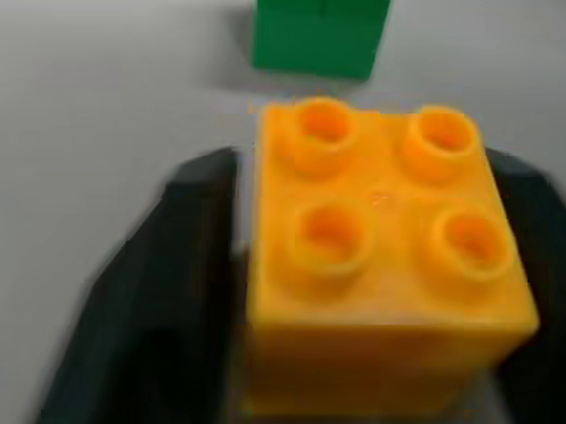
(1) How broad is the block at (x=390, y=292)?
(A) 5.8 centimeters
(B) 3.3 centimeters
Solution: B
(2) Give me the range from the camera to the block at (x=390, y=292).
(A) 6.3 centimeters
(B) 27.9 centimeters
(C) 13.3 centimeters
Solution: A
